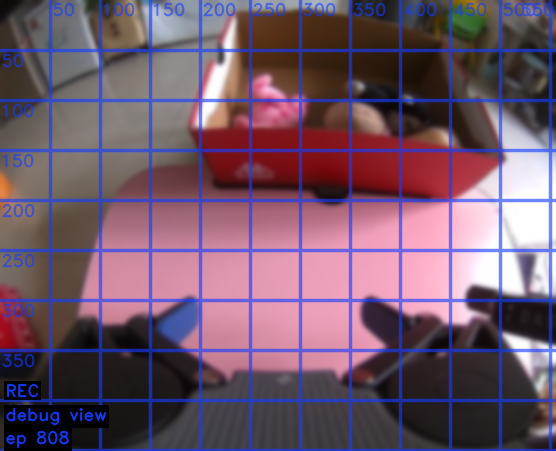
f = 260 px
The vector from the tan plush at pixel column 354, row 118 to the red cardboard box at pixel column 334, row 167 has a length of 6.0 centimetres.
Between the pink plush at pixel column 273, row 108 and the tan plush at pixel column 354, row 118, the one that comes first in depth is the tan plush.
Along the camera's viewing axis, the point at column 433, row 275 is 25.3 centimetres out.
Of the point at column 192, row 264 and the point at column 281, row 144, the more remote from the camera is the point at column 192, row 264.
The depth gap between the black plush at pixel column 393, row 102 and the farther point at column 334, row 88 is 9.3 centimetres.
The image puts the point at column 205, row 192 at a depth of 29.7 centimetres.
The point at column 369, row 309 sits 12.7 centimetres from the camera.
